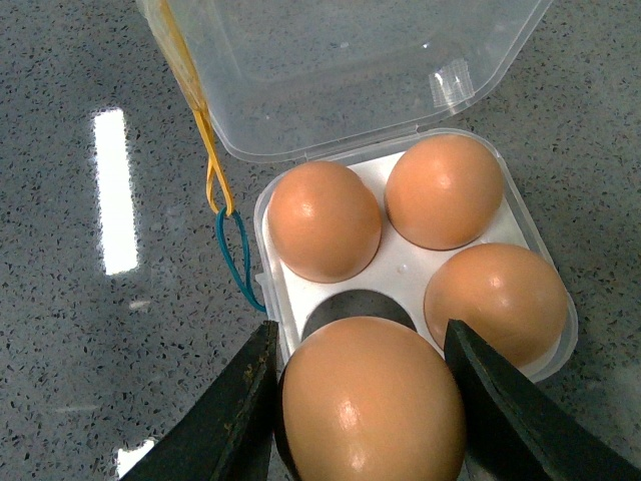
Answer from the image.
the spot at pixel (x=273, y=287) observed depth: 6 inches
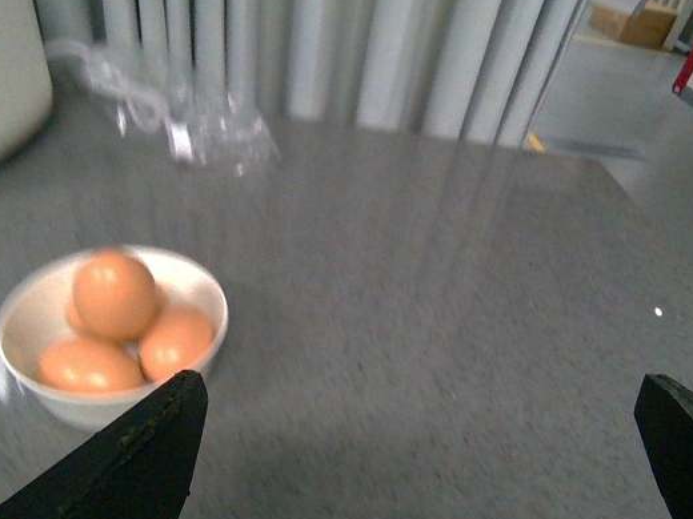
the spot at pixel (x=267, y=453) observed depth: 12 inches
